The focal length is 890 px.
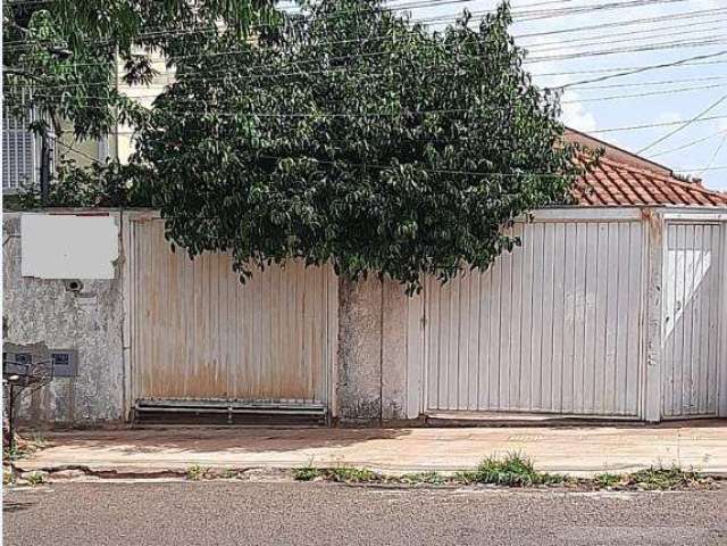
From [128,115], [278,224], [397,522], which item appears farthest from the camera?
[128,115]

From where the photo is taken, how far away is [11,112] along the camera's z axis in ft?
32.5

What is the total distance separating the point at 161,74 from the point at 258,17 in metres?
7.36

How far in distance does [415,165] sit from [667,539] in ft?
13.2

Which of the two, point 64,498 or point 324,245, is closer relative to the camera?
point 64,498

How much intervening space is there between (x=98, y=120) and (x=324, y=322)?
3.41 m

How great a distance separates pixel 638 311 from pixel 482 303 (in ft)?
5.25

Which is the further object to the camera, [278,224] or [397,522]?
[278,224]

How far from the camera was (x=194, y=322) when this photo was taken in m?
9.45

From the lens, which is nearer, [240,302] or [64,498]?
[64,498]

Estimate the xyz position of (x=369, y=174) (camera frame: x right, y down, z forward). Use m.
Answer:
(0.06, -0.92, 8.31)

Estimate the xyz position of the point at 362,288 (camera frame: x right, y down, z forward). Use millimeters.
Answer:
(-6, 162, 9344)

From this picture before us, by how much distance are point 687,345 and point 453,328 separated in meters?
2.44

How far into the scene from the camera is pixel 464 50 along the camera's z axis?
27.4ft

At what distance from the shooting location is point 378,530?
19.2 ft

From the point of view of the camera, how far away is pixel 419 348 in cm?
934

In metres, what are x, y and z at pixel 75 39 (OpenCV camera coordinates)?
(-1.62, -1.31, 4.98)

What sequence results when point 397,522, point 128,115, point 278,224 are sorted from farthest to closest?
point 128,115, point 278,224, point 397,522

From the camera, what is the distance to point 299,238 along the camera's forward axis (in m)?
8.34

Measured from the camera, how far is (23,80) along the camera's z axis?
925cm

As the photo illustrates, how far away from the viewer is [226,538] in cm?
565

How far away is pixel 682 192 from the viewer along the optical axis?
9.62 m

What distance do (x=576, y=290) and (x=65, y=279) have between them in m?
5.40
